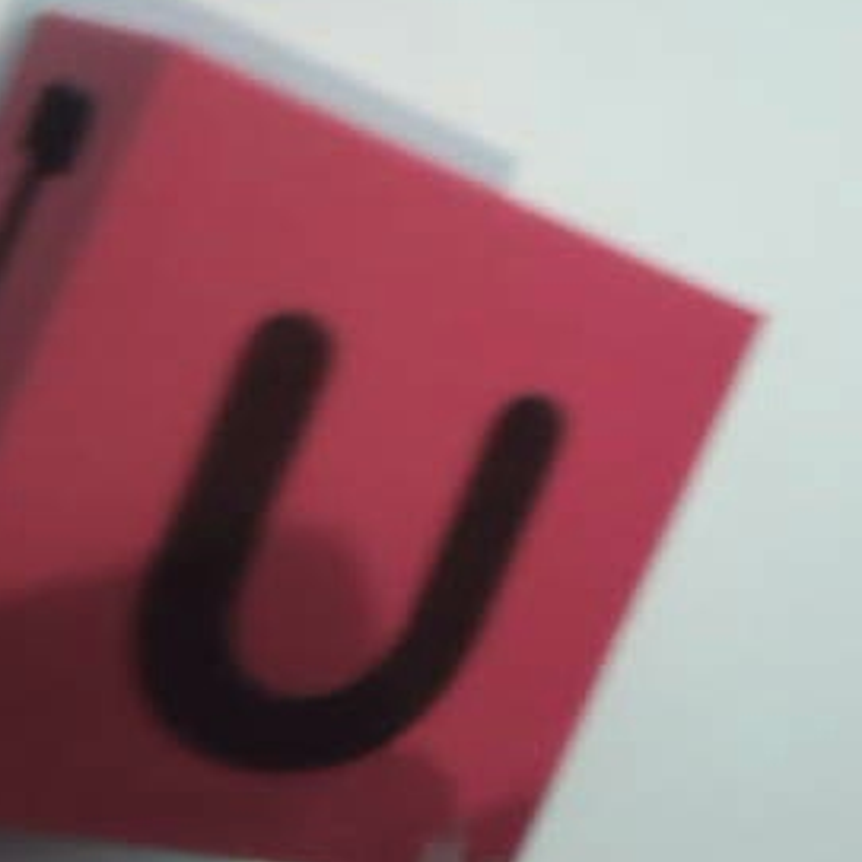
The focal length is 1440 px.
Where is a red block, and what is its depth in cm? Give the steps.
Location: (262, 478)
Opposite edges: (105, 835), (405, 154)
Size in the image = √((405 − 105)² + (835 − 154)²) = 744 px
True size ≈ 5.0 cm
Depth = focal length × true size ÷ size in the image = 1440 × 5.0 ÷ 744 = 9.7 cm
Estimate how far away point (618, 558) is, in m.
0.115
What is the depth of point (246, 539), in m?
0.098
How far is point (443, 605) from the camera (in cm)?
10.8
